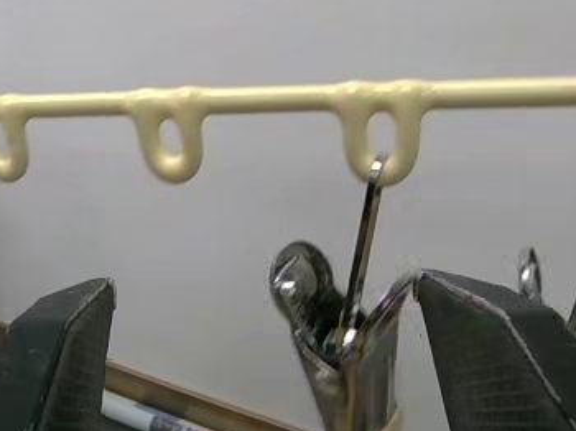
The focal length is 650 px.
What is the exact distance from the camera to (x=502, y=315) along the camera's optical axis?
0.084 m

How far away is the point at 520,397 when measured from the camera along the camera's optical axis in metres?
0.076

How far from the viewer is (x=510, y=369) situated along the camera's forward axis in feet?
0.259

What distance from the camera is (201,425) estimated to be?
1173mm

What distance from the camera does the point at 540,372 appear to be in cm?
7.3

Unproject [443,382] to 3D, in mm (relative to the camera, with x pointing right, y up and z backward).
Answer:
(24, -26, -105)

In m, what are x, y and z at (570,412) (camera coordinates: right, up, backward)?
(0.028, -0.020, -0.068)

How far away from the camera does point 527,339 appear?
0.078 meters

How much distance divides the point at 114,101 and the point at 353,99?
2.15 inches

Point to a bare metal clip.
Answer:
(346,369)

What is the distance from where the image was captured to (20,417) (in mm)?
63

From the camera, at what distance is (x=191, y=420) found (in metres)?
1.179
